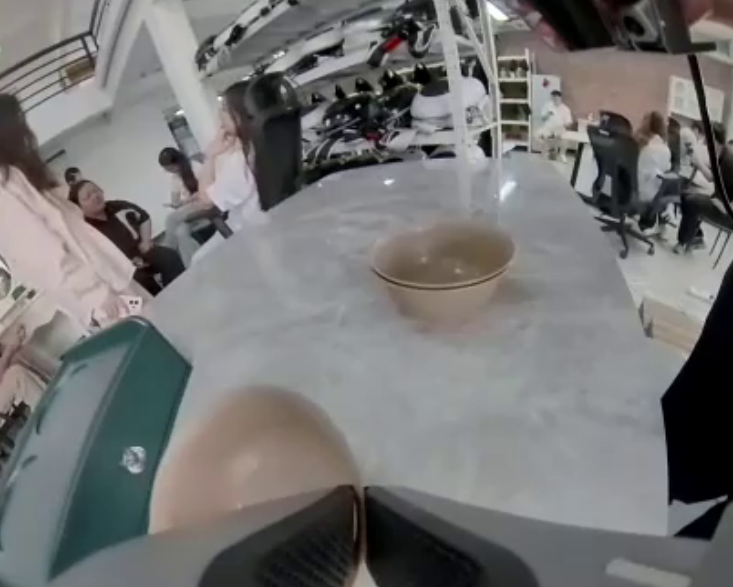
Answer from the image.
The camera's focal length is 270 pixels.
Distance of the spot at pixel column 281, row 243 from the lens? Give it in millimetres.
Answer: 479
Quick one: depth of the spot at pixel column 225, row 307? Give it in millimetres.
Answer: 342
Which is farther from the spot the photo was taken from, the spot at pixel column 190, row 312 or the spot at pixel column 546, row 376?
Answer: spot at pixel column 190, row 312
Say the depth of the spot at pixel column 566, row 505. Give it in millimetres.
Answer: 99
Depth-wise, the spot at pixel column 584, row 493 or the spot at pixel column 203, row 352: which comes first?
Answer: spot at pixel column 584, row 493
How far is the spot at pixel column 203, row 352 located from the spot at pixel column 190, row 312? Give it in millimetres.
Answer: 122
